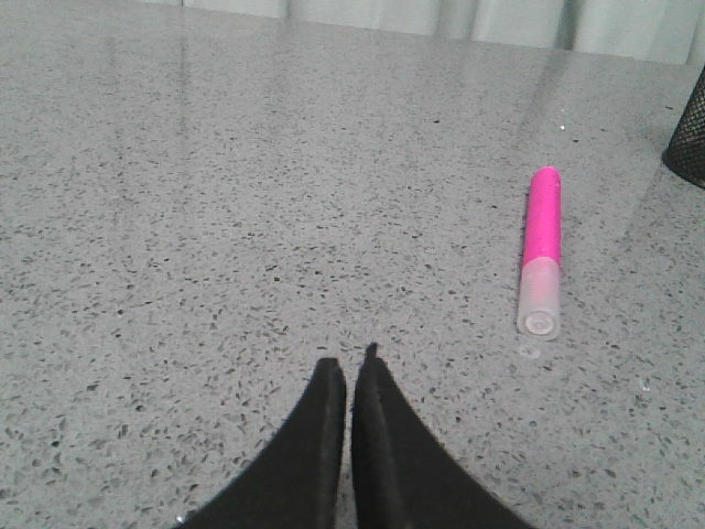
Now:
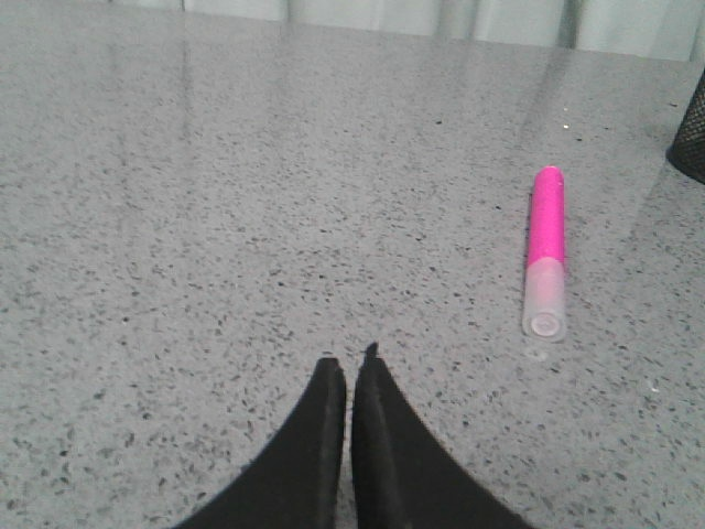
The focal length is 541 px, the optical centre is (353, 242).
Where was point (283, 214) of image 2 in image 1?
[280, 210]
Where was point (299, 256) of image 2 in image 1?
[295, 252]
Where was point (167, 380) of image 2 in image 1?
[161, 373]
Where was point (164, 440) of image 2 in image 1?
[157, 432]
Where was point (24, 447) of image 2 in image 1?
[16, 438]
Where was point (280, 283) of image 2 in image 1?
[276, 278]
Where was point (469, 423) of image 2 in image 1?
[462, 419]
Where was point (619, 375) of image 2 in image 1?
[611, 373]
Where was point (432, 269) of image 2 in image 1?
[428, 266]
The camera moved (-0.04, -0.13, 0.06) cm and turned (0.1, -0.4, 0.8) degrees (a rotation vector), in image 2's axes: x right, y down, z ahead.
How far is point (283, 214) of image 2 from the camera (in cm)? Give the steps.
Same point in image 1: (280, 210)
Lens distortion: small
Corrected for the turn = (280, 210) rotated by (-0.1, 0.4, -0.8) degrees = (283, 212)
Disparity in y = 212 - 214 = -2 px, too small to triangulate
Depth by eye ≈ 26.1 cm
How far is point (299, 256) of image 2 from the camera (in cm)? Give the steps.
Same point in image 1: (295, 252)
Lens distortion: small
Corrected for the turn = (295, 252) rotated by (-0.1, 0.4, -0.8) degrees = (299, 254)
Disparity in y = 254 - 256 = -2 px, too small to triangulate
Depth by eye ≈ 23.5 cm
